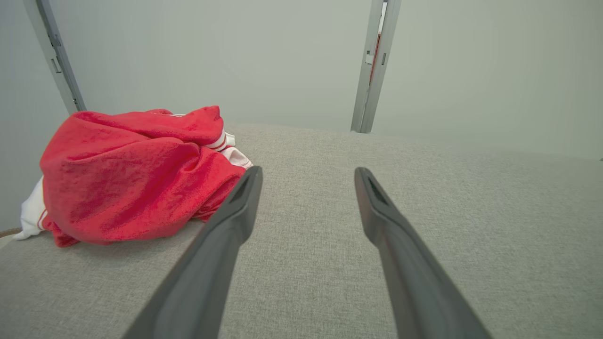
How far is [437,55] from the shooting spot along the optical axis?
67.5 centimetres

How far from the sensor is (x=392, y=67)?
701 millimetres

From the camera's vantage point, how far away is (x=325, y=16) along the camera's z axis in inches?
25.44

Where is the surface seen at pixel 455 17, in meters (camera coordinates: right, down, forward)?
(0.430, -0.404, 0.623)

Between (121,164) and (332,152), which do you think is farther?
(332,152)

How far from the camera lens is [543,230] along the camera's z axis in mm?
253

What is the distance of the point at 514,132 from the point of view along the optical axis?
77.8 centimetres

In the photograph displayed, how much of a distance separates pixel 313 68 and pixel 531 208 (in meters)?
0.616

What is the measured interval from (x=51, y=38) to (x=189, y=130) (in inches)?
33.38

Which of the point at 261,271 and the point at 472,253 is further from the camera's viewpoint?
the point at 472,253

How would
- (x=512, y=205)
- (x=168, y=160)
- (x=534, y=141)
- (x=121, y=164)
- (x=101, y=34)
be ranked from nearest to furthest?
(x=121, y=164) < (x=168, y=160) < (x=512, y=205) < (x=101, y=34) < (x=534, y=141)

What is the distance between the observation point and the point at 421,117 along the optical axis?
0.774 m

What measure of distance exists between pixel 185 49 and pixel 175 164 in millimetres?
648

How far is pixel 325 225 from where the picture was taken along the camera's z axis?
0.248 meters

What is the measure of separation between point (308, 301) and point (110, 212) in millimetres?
183

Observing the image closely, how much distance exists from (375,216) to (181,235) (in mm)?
219

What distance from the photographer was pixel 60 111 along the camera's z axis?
57.4cm

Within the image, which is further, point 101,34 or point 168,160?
point 101,34

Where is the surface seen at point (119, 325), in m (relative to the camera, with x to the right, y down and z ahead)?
(-0.137, 0.124, 0.166)

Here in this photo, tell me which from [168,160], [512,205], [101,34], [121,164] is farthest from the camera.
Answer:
[101,34]

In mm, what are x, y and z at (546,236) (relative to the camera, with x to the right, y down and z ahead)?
(276, 84, 245)

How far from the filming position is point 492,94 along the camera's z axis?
2.361 feet

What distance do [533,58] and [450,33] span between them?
0.915 ft
